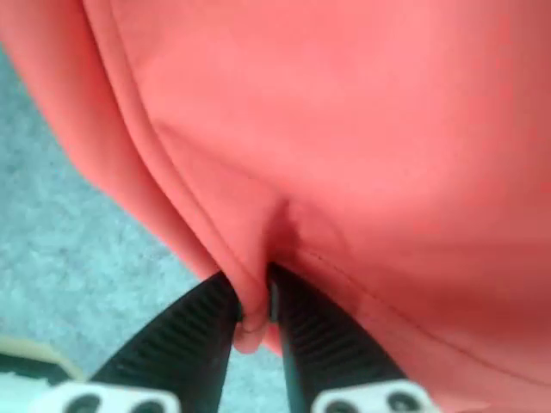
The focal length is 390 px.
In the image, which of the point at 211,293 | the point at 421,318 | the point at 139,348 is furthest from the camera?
the point at 421,318

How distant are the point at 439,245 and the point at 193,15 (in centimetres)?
9.4

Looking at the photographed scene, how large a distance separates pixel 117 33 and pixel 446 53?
0.268 ft

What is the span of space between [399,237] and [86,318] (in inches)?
5.13

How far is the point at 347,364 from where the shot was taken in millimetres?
87

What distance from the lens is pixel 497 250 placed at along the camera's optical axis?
0.118 m

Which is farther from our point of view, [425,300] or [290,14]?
[425,300]

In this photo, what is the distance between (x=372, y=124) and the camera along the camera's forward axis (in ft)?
0.336

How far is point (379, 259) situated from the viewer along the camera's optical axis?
0.411ft

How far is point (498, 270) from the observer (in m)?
0.121

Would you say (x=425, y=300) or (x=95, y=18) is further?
(x=425, y=300)

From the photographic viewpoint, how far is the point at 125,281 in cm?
14.9

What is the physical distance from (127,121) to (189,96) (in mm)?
22

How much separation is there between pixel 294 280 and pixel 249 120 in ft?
0.167

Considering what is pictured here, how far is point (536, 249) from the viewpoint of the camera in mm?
117

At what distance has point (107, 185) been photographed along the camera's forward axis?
121 mm

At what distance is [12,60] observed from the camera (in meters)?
0.106

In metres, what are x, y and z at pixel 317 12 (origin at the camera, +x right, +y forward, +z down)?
(0.008, 0.092, -0.046)

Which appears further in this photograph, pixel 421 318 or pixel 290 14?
pixel 421 318

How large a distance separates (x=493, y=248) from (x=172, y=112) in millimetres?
102

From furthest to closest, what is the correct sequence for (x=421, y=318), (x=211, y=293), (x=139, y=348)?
(x=421, y=318)
(x=211, y=293)
(x=139, y=348)

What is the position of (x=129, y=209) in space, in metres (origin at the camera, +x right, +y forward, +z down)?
(-0.050, 0.127, 0.001)

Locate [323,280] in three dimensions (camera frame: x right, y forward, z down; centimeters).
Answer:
(1.4, 13.3, 2.5)
